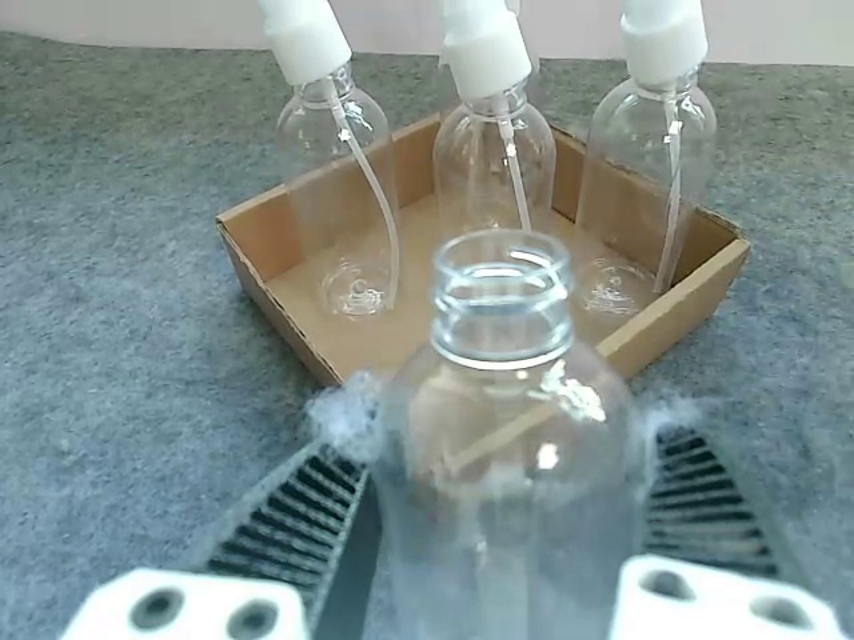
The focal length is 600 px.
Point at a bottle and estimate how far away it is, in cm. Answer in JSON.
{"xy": [334, 127], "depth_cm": 21.3}
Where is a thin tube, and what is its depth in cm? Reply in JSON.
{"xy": [334, 99], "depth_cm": 20.7}
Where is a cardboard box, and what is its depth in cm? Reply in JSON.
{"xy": [336, 347], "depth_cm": 26.0}
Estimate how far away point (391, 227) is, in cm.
25.2
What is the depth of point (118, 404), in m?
0.250
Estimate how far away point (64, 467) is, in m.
0.232
